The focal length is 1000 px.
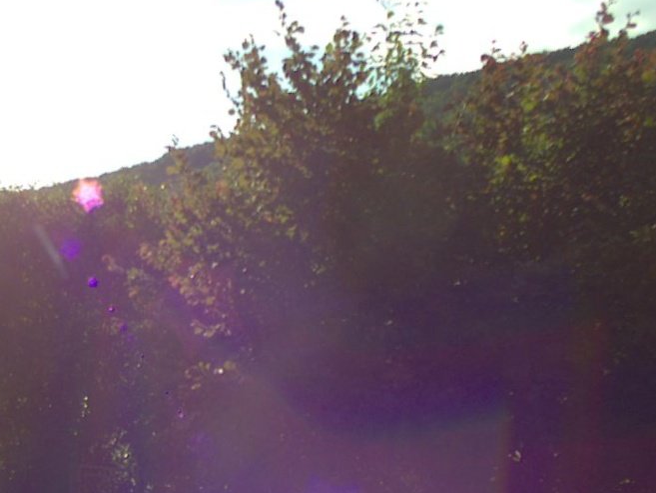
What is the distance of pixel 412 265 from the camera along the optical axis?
7.56m

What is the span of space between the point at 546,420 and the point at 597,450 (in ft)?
1.72

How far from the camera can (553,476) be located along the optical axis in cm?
854

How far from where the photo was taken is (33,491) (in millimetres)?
11421

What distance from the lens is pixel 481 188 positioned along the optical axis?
7.65m

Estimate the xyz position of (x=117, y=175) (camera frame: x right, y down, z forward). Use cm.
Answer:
(-246, -82, 1156)

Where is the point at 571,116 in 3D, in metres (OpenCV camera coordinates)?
(1.93, -1.00, 8.83)

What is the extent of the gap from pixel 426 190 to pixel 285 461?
3614mm

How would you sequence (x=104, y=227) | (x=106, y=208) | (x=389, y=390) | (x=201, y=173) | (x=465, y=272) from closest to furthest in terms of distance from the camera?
(x=389, y=390), (x=465, y=272), (x=201, y=173), (x=104, y=227), (x=106, y=208)

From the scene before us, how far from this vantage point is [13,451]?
434 inches

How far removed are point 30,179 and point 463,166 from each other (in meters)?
6.03

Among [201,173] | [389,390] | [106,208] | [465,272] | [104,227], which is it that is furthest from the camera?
[106,208]

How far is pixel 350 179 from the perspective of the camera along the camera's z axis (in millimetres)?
7439

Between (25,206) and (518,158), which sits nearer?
(518,158)

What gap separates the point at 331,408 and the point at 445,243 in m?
1.51

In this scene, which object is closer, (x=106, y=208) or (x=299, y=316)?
(x=299, y=316)

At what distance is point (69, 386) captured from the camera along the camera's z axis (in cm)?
1171

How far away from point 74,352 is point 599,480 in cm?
516

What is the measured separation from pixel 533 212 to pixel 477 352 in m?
2.06

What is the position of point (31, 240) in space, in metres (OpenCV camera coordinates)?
(-3.23, -0.09, 10.63)

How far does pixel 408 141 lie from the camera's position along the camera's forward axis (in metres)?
7.46

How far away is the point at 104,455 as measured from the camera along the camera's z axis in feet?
38.3

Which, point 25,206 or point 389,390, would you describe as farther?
point 25,206
